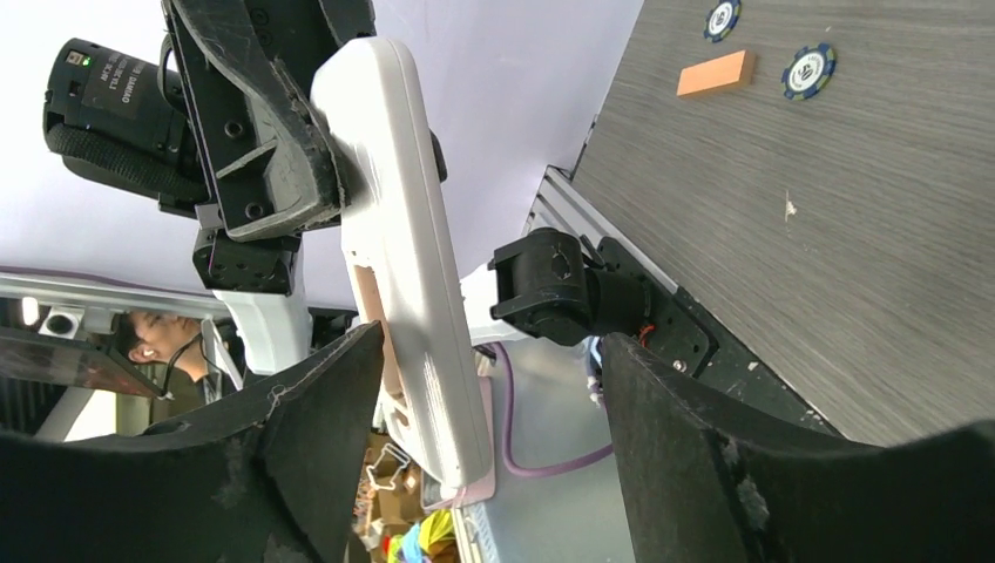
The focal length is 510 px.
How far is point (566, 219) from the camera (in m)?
0.657
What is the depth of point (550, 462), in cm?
60.1
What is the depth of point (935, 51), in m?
0.287
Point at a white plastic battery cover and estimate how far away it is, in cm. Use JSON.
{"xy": [367, 100], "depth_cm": 12.4}
